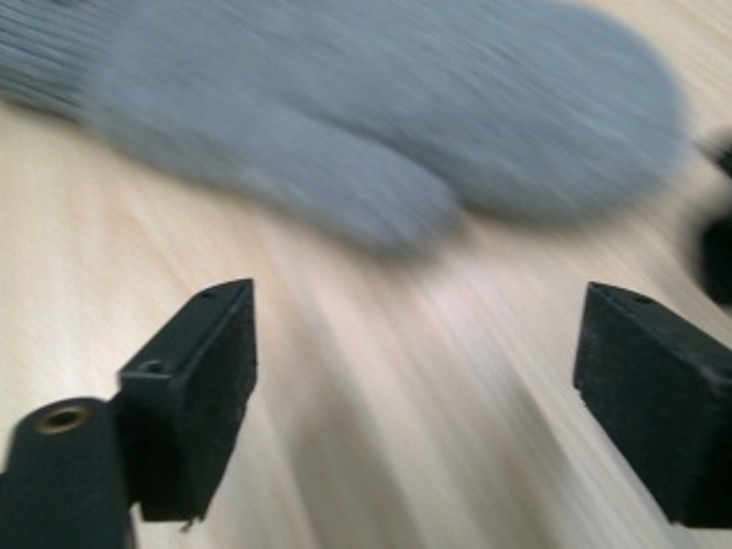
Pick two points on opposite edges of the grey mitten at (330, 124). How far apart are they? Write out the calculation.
Physical size ≈ 17.8 cm
Edge pixels: (85, 124), (682, 124)
Apparent size = 682 − 85 = 597 px
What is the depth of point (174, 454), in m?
0.064
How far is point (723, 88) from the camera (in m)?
0.168
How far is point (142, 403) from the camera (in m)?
0.062
